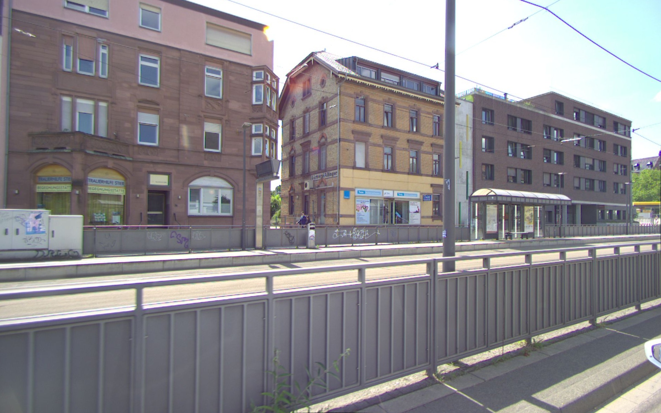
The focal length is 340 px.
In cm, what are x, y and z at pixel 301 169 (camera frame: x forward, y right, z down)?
(3267, -302, -366)

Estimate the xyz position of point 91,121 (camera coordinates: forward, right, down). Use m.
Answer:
(18.92, -13.47, -4.69)

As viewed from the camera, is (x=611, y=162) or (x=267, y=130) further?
(x=611, y=162)

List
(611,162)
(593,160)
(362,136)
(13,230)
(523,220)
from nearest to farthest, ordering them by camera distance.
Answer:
(13,230) < (523,220) < (362,136) < (593,160) < (611,162)

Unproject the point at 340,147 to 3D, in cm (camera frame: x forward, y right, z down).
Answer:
(2724, 61, -478)

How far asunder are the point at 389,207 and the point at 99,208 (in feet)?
83.1

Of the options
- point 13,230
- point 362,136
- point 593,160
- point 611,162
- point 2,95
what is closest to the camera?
point 13,230

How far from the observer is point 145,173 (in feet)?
66.0

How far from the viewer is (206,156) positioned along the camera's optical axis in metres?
21.8

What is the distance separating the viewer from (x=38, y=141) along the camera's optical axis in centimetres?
1725

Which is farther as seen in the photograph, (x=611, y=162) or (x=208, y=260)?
(x=611, y=162)

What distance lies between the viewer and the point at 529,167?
1621 inches

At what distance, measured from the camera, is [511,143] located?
40115 millimetres

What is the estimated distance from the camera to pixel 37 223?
9.82 meters

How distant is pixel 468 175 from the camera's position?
35.9m

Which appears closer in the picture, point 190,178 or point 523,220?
point 190,178

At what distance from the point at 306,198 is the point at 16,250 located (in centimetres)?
2406

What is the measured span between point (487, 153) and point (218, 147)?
28.5 metres

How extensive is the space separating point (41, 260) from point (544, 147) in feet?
161

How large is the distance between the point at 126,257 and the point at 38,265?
73.6 inches

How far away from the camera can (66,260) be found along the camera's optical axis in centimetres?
868

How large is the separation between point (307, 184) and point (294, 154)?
543 centimetres

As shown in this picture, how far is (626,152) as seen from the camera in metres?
48.7
